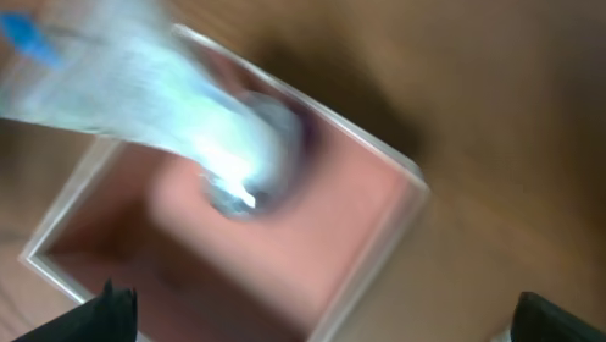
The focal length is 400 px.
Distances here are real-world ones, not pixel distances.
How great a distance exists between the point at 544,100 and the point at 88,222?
38.4 cm

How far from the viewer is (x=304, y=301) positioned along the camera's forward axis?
1.088ft

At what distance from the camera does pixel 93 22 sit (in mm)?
163

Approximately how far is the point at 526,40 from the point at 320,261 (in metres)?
0.27

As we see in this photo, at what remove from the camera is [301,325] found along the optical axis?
0.33 metres

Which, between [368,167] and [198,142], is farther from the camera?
[368,167]

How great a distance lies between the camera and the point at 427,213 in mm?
330

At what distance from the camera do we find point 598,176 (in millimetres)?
317

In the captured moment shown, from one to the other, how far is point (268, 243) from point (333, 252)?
0.06m

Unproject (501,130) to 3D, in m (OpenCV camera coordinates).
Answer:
(0.171, -0.035, 0.332)

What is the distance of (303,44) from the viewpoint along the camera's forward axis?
0.36m

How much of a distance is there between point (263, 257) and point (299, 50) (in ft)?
0.61

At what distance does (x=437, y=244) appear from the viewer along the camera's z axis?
32.5 centimetres

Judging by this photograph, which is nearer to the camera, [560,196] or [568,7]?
[560,196]

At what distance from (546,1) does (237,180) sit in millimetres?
319

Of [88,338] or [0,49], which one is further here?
[0,49]

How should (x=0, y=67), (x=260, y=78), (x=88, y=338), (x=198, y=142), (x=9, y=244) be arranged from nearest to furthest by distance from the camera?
(x=88, y=338), (x=198, y=142), (x=260, y=78), (x=9, y=244), (x=0, y=67)

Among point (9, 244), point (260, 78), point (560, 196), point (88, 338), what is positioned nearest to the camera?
point (88, 338)

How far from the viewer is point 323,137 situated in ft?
1.14

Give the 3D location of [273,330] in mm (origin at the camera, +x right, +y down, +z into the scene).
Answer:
(-24, 134, 331)

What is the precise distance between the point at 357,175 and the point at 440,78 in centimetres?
11.3

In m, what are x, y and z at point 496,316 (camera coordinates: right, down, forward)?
(0.158, 0.119, 0.311)

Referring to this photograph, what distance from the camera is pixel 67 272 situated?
277 mm
